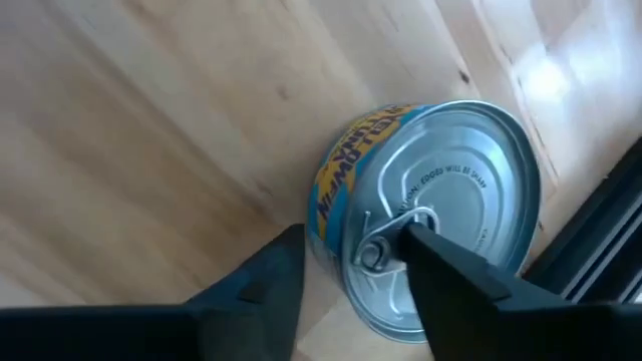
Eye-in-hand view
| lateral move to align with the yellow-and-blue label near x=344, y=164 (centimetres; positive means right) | -0.6 |
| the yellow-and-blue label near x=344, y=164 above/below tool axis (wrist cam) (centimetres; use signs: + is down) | -2.6 |
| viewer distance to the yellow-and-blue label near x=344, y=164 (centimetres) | 9.8 |
